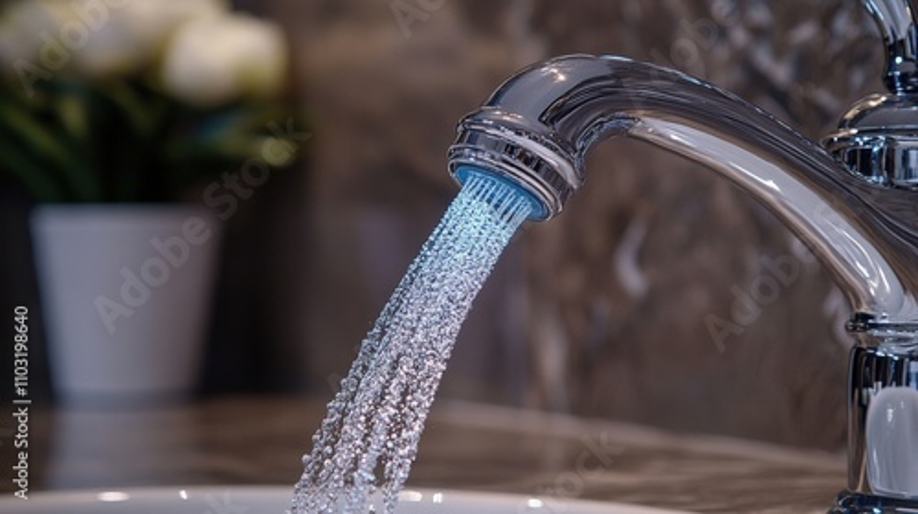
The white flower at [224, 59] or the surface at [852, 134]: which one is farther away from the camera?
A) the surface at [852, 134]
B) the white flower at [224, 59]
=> B
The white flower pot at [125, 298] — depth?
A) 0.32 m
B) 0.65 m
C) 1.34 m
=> C
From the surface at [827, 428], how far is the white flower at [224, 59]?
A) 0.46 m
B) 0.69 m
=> A
